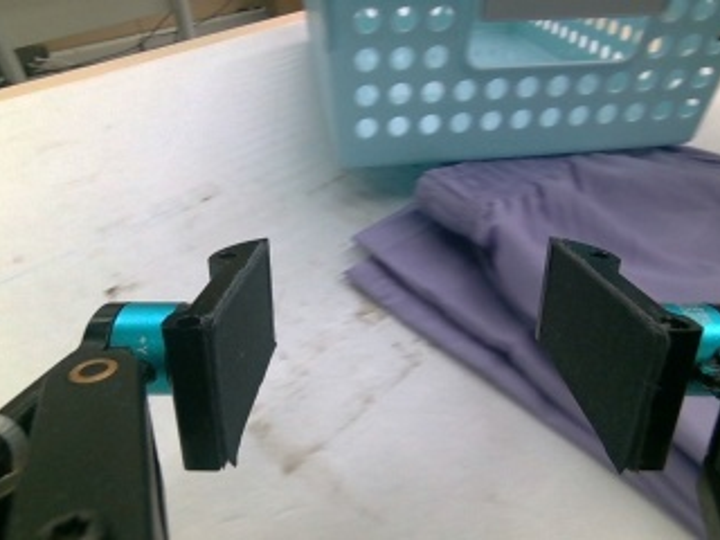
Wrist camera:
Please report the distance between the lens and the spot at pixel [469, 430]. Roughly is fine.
173 mm.

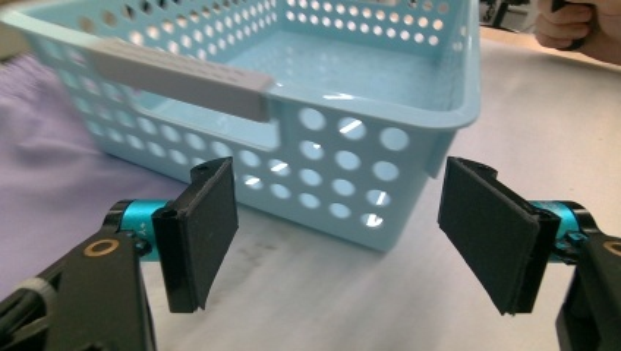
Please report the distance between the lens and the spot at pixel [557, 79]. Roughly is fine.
323 mm.

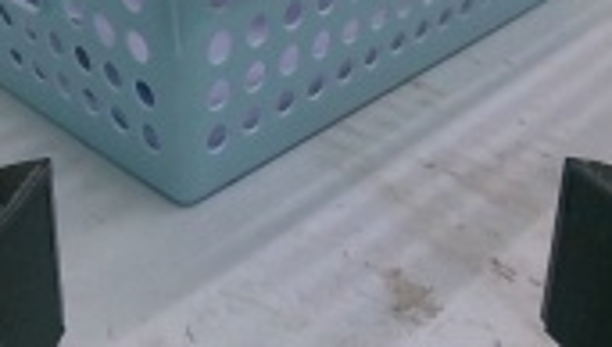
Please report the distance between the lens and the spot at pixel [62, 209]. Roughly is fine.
239 mm.

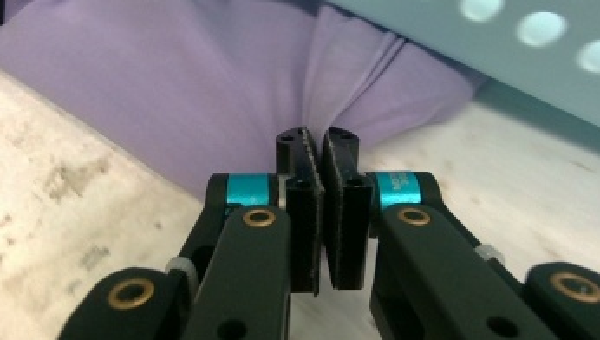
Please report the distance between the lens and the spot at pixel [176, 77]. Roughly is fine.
127 mm.

